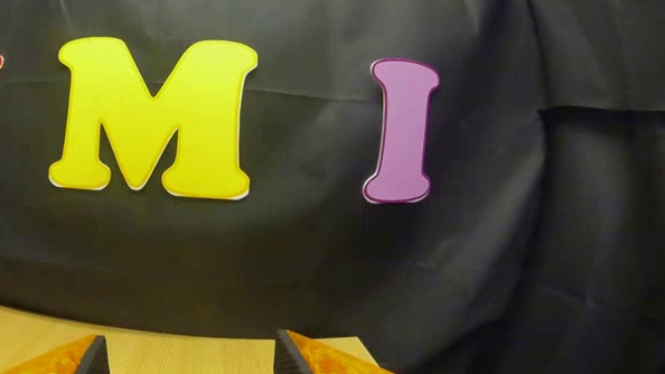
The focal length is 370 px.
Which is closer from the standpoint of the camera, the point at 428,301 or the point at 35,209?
the point at 35,209

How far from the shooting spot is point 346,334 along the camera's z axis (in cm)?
73.1

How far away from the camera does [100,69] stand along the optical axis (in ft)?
1.629

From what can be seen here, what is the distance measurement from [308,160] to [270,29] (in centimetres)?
28.0

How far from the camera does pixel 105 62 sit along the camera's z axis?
19.65 inches

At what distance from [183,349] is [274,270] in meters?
0.248

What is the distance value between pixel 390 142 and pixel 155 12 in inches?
20.21

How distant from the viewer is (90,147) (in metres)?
0.500

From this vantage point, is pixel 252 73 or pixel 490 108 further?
pixel 490 108

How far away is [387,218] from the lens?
0.687 m

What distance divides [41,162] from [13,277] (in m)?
0.289

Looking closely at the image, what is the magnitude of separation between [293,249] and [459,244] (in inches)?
14.58

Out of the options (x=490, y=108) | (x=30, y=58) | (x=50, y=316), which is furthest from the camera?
(x=490, y=108)

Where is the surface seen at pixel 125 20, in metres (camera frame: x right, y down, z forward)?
(-0.347, -0.355, 0.508)

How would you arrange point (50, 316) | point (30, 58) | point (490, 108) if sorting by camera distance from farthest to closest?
1. point (490, 108)
2. point (50, 316)
3. point (30, 58)

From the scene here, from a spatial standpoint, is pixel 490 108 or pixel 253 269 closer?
pixel 253 269

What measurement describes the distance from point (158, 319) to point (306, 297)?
0.978 ft

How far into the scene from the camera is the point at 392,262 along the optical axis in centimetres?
71.2

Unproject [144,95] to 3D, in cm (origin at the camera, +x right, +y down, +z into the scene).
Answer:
(-30.7, -17.9, 52.5)

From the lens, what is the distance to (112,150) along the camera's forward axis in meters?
0.514

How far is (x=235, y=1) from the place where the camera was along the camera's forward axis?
1.889 feet

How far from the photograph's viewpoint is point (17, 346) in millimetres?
390

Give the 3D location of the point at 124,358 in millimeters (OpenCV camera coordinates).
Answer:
(-333, 358, 489)
